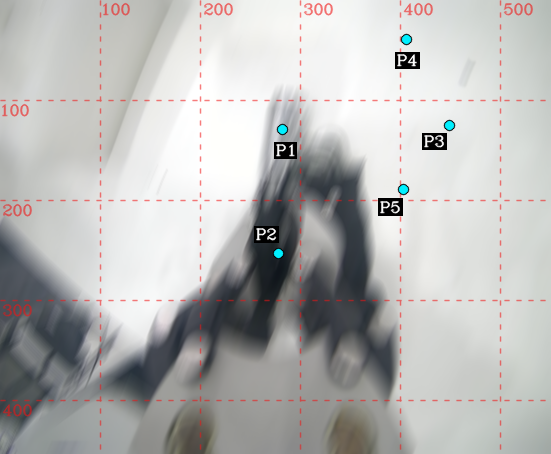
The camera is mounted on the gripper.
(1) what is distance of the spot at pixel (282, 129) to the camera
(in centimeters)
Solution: 10
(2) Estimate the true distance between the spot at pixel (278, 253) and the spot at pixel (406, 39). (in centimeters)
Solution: 12
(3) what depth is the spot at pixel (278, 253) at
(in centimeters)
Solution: 11
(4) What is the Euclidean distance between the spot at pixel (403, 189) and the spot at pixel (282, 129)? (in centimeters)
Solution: 7
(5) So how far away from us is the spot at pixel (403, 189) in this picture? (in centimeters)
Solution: 11
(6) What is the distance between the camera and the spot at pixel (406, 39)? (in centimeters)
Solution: 9
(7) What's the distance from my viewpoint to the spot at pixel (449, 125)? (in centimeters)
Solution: 10
